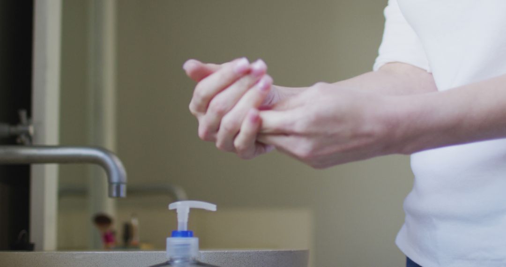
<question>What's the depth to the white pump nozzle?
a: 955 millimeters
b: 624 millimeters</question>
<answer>a</answer>
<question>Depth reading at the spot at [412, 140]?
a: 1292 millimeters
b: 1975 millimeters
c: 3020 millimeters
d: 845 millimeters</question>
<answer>d</answer>
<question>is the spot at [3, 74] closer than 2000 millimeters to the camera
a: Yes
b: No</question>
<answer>a</answer>
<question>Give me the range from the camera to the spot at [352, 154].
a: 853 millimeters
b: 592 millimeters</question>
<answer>a</answer>
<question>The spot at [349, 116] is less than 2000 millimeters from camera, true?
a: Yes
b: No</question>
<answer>a</answer>
